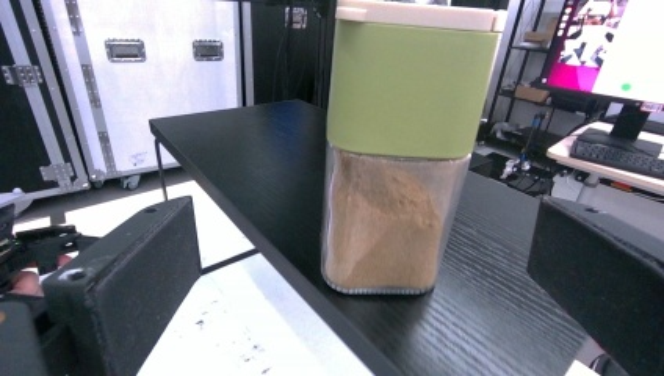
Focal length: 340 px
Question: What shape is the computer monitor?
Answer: Flat and rectangular

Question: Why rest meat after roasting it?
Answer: Resting lets the juices settle so the meat stays moist when it is cut.

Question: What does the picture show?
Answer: A clear container of brown powder with a green upper part stands on a black table between two dark gripper fingers, with cases and a computer in the background.

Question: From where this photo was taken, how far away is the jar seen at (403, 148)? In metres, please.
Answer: Estimated at 0.13 m.

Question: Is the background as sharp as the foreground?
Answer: No, the background looks a little softer than the foreground.

